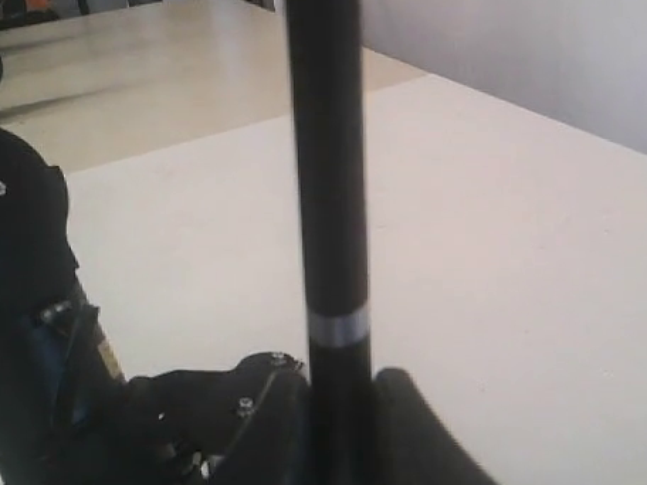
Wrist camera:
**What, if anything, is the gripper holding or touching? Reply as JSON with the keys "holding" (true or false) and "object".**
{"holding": true, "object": "black rod with a silver band"}

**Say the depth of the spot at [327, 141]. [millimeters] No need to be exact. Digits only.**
87

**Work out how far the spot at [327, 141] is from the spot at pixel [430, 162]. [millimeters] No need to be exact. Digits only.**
761

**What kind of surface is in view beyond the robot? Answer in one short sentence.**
There is a flat, pale surface with a tan section farther back.

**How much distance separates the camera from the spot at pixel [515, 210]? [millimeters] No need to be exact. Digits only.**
692

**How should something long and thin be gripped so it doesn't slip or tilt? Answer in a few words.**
Firmly, with the jaws closed around its shaft.

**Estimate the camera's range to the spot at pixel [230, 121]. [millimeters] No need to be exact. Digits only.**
1108

